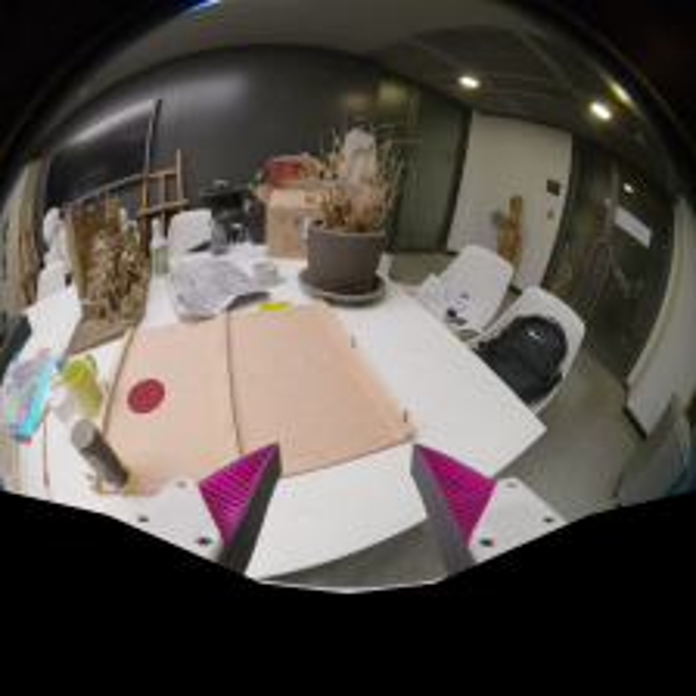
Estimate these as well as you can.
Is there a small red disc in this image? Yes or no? Yes.
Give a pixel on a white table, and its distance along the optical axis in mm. (436, 389), 531 mm
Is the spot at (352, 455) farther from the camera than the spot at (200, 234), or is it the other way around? spot at (200, 234)
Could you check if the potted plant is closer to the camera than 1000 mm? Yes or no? Yes.
